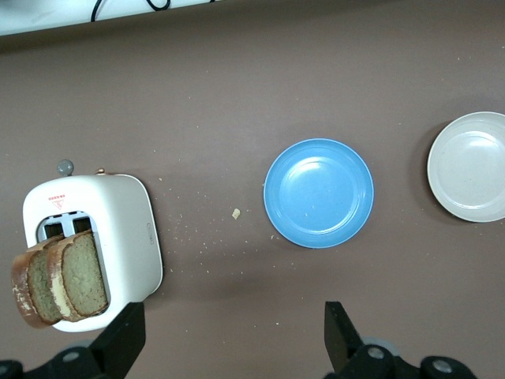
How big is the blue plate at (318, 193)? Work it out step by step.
Real span ~ 19.9 cm
Opposite edges: (263, 193), (373, 193)
Span in the image = 373 - 263 = 110 px
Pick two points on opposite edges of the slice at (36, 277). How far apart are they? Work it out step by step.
Real span ~ 10.2 cm
Opposite edges: (35, 327), (37, 244)
Span in the image = sqrt((37 - 35)**2 + (327 - 244)**2) = 83 px
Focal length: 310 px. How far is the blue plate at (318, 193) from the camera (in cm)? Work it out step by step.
Distance from the camera = focal length * real span / span in the image = 310 * 19.9 / 110 = 56.1 cm
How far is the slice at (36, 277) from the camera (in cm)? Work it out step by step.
Distance from the camera = focal length * real span / span in the image = 310 * 10.2 / 83 = 38.1 cm
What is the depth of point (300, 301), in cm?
58.4
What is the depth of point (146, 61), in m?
0.575
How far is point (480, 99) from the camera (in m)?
0.566
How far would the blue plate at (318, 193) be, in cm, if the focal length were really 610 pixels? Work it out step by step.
Distance from the camera = focal length * real span / span in the image = 610 * 19.9 / 110 = 110.4 cm
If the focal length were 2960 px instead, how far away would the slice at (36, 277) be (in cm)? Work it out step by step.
Distance from the camera = focal length * real span / span in the image = 2960 * 10.2 / 83 = 363.8 cm
